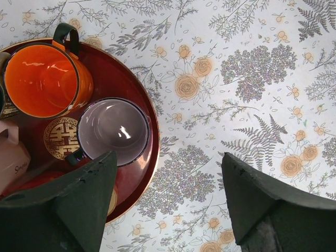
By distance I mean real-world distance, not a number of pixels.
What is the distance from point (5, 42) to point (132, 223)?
1.162 feet

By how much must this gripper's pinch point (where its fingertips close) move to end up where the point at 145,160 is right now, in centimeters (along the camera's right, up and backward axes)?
(-3.7, -3.6, -22.5)

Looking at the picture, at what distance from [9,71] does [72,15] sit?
136 millimetres

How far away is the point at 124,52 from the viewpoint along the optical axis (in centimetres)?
35.6

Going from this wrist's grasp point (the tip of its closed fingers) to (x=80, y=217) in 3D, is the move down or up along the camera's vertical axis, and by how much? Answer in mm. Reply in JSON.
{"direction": "down", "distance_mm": 17}

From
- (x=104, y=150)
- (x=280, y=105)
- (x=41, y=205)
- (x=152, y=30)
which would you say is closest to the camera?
(x=41, y=205)

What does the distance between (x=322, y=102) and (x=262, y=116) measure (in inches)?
4.39

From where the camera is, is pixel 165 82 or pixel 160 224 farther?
pixel 160 224

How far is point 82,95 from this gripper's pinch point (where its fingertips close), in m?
0.190

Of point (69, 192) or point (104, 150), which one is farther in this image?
point (104, 150)

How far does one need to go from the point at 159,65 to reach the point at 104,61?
8.5 cm

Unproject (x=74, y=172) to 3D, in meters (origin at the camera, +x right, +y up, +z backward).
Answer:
(-0.044, -0.022, -0.106)

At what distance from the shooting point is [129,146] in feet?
1.170

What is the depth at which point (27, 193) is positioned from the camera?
0.080 meters

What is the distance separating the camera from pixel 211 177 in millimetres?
395

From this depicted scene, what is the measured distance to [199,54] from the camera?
364 mm

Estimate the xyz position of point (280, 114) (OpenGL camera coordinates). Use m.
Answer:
(0.196, 0.020, -0.388)

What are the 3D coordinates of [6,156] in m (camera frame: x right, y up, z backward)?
(-0.210, -0.039, -0.293)

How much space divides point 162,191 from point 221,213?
4.53 inches

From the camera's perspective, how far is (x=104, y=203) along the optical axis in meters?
0.124

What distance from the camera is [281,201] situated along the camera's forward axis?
6.9 centimetres

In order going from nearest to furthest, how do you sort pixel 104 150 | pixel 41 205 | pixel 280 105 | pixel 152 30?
pixel 41 205 → pixel 104 150 → pixel 152 30 → pixel 280 105

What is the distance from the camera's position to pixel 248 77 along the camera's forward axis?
375mm

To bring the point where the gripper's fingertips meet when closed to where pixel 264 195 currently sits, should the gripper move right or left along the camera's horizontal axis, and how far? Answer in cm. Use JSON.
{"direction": "right", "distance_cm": 3.4}

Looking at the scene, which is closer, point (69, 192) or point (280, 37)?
point (69, 192)

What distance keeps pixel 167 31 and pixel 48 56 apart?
17.6 cm

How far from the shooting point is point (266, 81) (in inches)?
14.88
